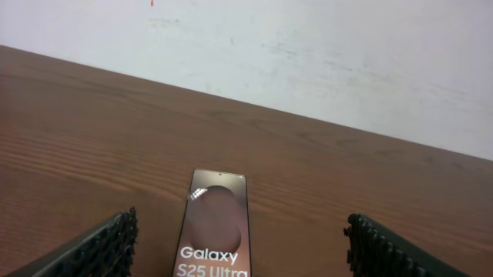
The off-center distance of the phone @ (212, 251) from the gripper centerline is 4 cm left.
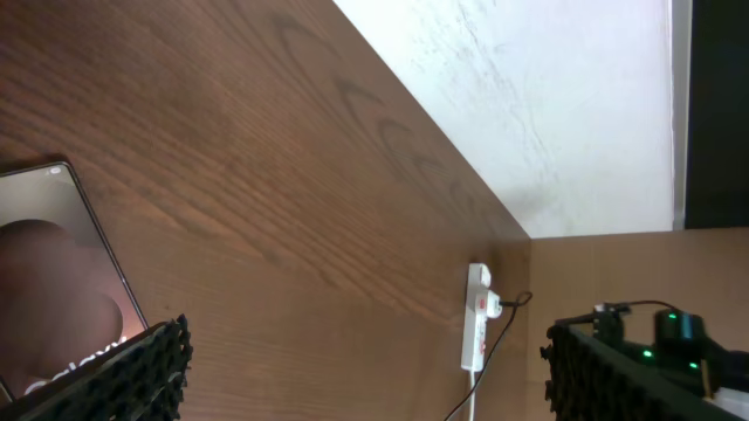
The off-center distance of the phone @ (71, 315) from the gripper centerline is 20 cm left.
